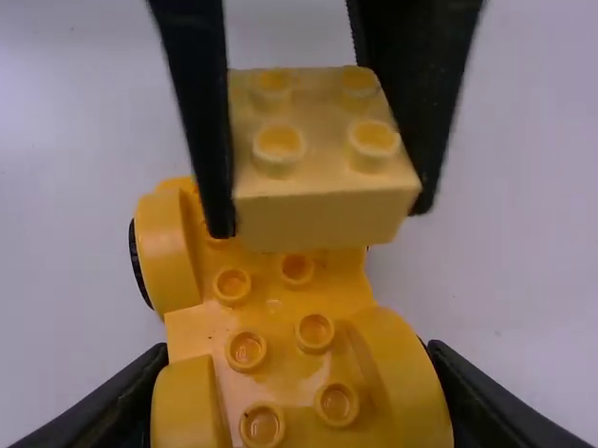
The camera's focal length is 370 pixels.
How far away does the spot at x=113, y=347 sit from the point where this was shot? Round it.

10cm

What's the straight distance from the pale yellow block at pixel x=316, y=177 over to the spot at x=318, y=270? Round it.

4cm

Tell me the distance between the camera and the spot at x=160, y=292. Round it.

8cm

